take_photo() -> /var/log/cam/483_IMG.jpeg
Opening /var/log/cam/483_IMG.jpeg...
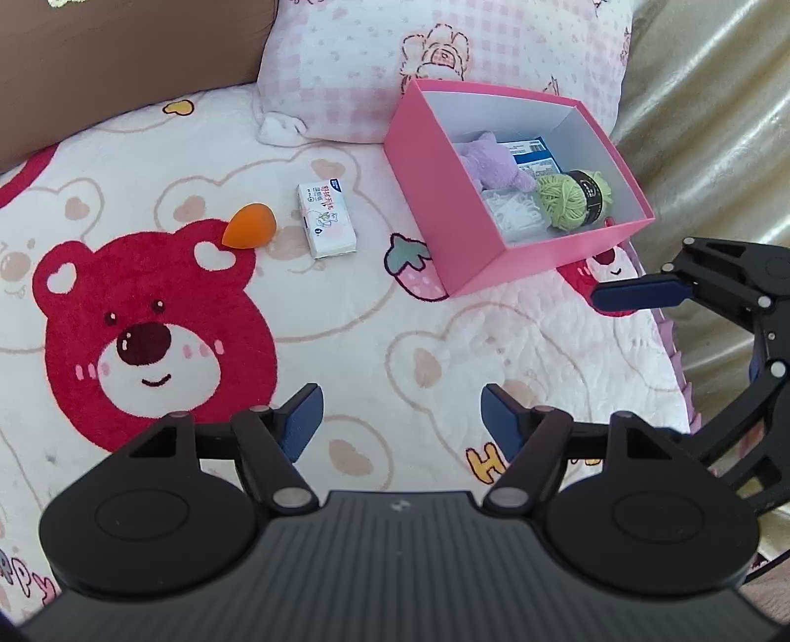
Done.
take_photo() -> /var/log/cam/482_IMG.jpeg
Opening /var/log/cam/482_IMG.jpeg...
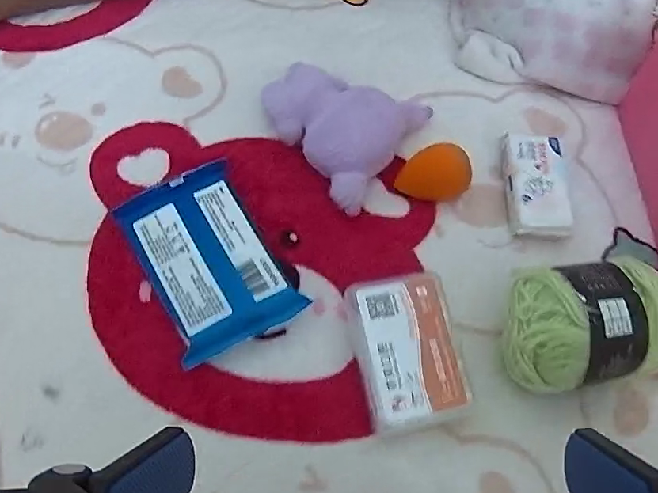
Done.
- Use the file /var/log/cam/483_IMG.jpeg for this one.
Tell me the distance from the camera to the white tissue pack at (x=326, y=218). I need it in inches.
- 13.6 in
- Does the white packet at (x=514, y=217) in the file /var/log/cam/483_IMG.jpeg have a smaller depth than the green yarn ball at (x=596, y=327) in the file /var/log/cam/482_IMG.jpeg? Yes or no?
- no
